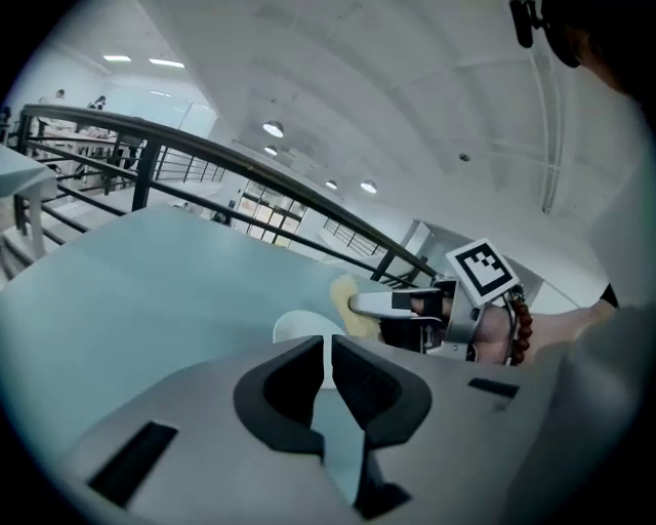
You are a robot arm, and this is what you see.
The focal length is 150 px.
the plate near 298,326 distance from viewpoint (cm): 28
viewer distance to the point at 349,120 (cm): 317
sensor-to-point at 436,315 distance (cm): 15
